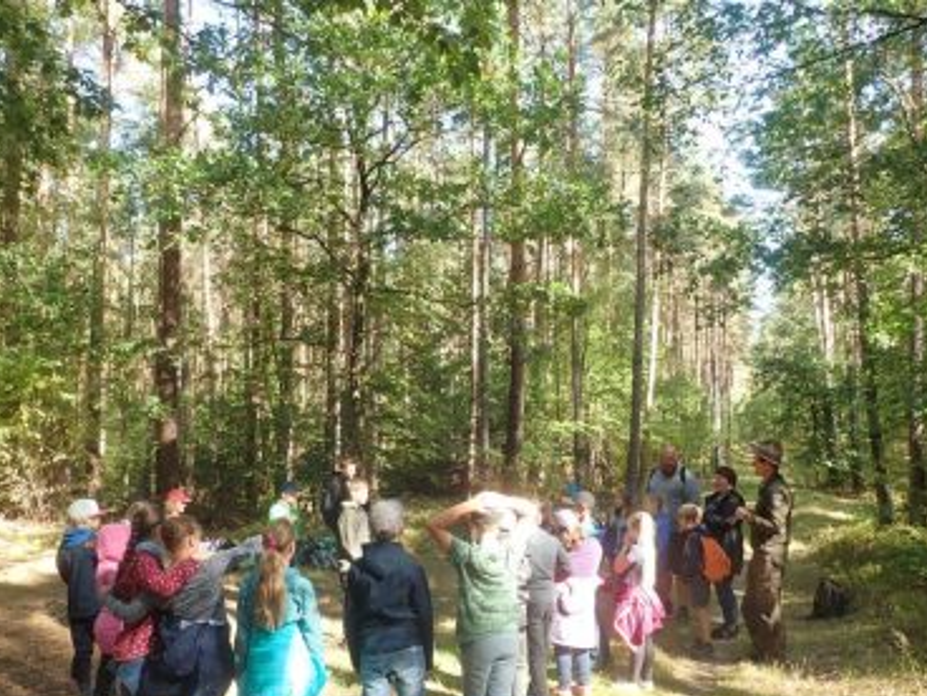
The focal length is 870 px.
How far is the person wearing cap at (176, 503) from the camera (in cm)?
789.1
